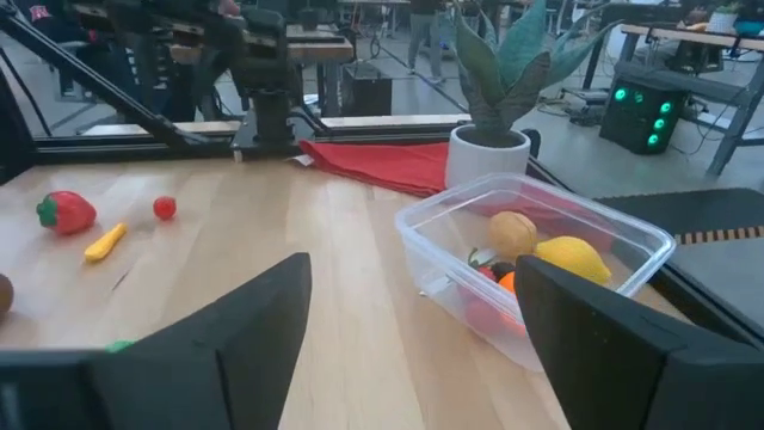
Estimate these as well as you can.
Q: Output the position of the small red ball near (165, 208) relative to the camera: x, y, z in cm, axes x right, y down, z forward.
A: (-24.4, -0.2, 43.6)
